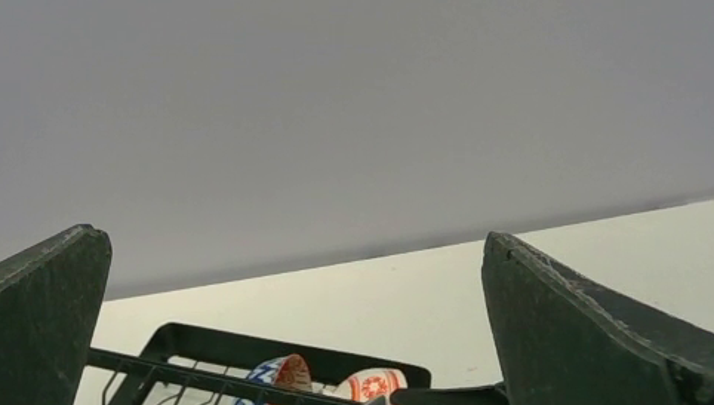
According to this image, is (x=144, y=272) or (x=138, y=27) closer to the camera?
(x=138, y=27)

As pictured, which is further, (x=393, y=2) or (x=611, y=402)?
(x=393, y=2)

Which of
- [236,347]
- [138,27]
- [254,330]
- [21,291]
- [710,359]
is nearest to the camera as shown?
[710,359]

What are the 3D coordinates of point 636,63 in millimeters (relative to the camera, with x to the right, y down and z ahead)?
(345, -173, 808)

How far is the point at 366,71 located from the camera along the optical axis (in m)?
0.714

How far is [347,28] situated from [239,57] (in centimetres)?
11.9

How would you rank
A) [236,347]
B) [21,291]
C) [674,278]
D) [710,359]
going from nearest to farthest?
[710,359] → [21,291] → [236,347] → [674,278]

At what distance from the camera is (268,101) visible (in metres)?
0.702

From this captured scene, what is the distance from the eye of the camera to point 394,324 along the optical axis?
2.518 feet

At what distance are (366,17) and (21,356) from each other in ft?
2.023

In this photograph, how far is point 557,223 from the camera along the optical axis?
0.930m

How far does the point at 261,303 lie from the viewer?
31.16 inches

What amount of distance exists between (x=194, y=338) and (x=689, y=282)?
607 mm

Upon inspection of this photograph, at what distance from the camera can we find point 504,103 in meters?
0.789

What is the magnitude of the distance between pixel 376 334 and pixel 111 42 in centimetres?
43.2

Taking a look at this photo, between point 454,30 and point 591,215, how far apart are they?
383 millimetres

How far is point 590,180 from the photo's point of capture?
899mm

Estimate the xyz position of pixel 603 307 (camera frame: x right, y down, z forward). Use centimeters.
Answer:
(3.6, 1.5, 9.7)

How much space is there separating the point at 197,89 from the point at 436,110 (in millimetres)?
281

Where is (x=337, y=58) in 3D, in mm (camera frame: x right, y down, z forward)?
(-23, -157, 694)

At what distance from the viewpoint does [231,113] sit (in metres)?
0.698

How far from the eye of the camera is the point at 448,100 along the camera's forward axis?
76.4cm

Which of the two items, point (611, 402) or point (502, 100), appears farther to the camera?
point (502, 100)
